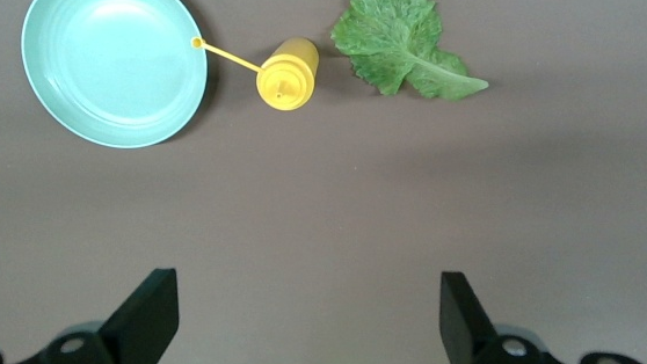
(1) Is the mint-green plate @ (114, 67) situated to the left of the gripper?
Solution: Yes.
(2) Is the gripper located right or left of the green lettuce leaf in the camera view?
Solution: Left.
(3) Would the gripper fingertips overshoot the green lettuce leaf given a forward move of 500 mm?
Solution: Yes.
